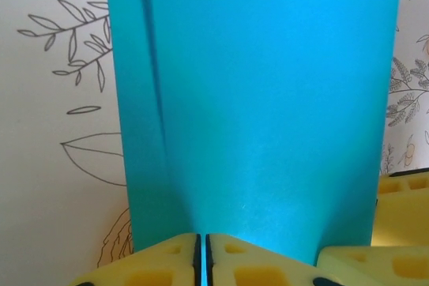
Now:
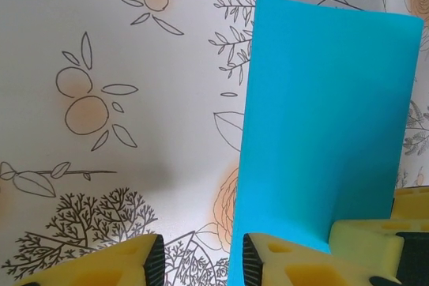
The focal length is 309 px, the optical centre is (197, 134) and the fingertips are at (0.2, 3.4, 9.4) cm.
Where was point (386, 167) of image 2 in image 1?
[366, 164]
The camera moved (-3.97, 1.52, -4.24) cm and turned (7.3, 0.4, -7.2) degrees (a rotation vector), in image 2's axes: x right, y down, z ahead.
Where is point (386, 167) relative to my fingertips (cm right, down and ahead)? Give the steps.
Same point in image 1: (366, 164)
Lens distortion: small
Corrected for the turn = (366, 164) rotated by (-7.3, -0.4, 7.2) degrees = (360, 226)
Shift in y = 226 - 167 = 59 px
Pixels from centre = 226 - 134 = 92 px
Depth = (focal length · move down - pixels from centre · move ahead) / shift = (309 · 1.52 - 92 · (-4.24)) / 59 = (469.68 - (-390.08)) / 59 = 859.76 / 59 = 14.6 cm
Right of the camera = (x - centre x) · depth / focal length = (386 - 197) · 14.6 / 309 = 8.9 cm
Down from the camera = (y - centre y) · depth / focal length = (167 - 134) · 14.6 / 309 = 1.6 cm
From the fingertips = (right, down, depth) - fingertips = (8.9, 1.6, 14.6) - (0.2, 3.4, 9.4) = (8.7, -1.8, 5.2) cm
Between the fingers? no
